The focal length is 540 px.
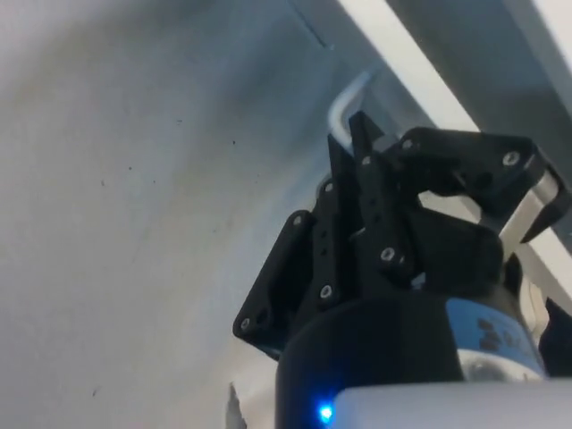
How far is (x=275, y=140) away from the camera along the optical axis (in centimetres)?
53.3

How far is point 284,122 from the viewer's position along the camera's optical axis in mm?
528

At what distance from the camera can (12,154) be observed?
48.0 cm

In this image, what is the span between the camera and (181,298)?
587 millimetres

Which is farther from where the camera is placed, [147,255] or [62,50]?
[147,255]

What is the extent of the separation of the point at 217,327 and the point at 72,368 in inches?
6.27

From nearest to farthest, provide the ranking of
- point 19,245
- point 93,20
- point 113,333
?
point 93,20
point 19,245
point 113,333

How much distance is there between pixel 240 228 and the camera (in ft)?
1.859

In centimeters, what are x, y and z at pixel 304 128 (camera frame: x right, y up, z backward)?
(1.6, 9.4, -53.5)

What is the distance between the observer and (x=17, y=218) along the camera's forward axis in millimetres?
506

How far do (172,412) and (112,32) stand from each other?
43.1cm

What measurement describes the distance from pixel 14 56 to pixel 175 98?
0.432ft

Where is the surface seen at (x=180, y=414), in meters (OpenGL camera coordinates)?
(-0.128, -0.228, -0.655)

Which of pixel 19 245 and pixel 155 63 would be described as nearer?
pixel 155 63

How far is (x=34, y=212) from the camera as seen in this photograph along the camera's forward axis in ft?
1.664

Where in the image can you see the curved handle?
[342,100]

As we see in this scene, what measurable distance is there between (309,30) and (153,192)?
8.25 inches

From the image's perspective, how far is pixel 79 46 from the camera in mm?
455
